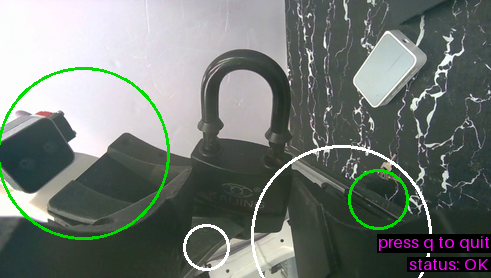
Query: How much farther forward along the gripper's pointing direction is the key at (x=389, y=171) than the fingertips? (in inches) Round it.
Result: about 6 in
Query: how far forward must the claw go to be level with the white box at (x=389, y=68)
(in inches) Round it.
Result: about 9 in
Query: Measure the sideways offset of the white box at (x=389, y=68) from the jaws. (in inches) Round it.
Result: right: 9 in
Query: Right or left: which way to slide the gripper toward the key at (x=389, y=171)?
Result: right
